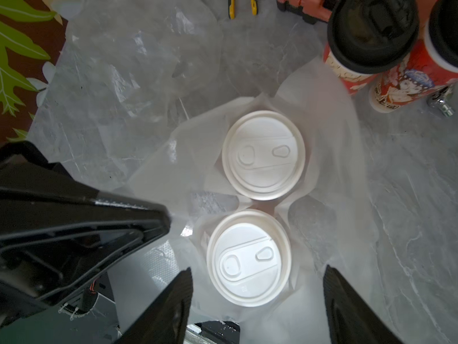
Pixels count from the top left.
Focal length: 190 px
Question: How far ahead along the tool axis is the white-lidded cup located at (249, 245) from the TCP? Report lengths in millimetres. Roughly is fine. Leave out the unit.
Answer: 77

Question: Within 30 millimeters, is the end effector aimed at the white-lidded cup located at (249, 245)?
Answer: No.

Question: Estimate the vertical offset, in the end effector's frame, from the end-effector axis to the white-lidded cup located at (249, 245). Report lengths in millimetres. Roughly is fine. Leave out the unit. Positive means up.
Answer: -58

